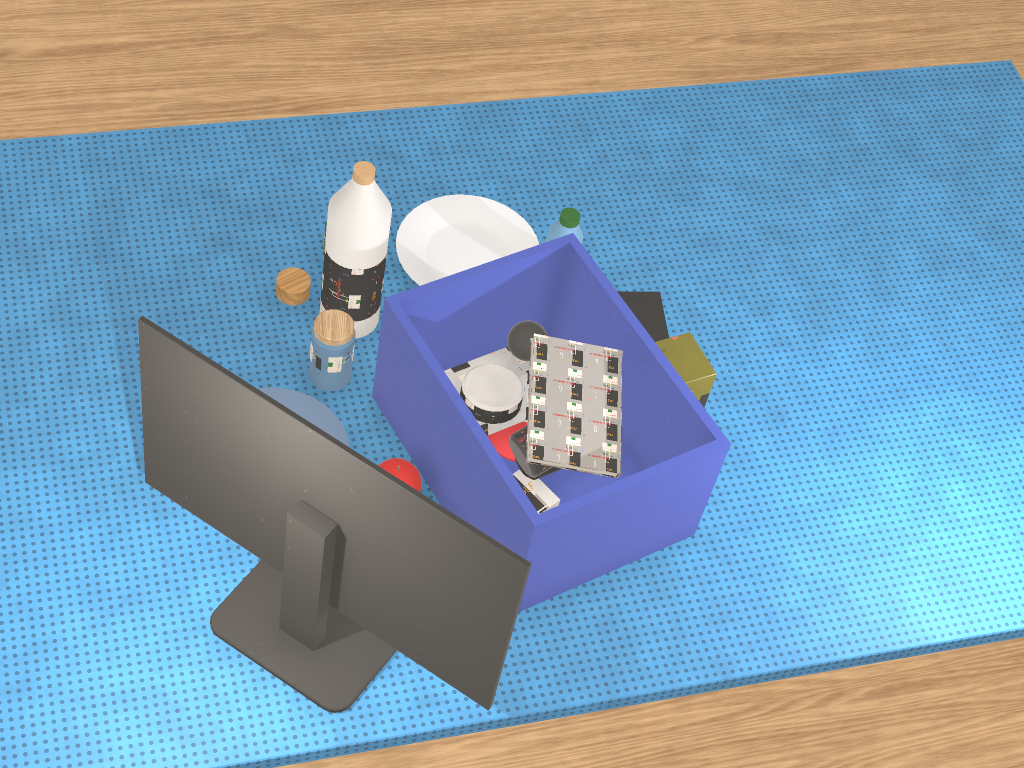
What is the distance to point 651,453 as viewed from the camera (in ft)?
8.17

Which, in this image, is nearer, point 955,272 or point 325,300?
point 325,300

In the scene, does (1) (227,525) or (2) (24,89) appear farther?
(2) (24,89)

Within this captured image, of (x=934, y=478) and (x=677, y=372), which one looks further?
(x=934, y=478)

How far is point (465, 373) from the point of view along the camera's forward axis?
8.105 ft

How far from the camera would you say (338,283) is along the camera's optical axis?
252.7 cm

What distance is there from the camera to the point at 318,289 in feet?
8.75

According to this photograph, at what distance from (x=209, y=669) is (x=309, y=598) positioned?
179 millimetres

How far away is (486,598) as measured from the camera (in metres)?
2.01

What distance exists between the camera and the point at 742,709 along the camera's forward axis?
133.54 inches

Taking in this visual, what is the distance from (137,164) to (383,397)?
594mm

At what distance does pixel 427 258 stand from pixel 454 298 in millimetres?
293

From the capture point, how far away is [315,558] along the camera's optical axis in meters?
2.12

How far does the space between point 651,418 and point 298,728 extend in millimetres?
640

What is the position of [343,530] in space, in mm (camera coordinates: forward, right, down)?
(2094, -198, 172)

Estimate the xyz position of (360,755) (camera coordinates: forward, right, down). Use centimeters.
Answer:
(322.6, -27.4, 67.3)

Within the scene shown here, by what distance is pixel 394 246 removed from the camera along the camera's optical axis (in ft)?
8.99
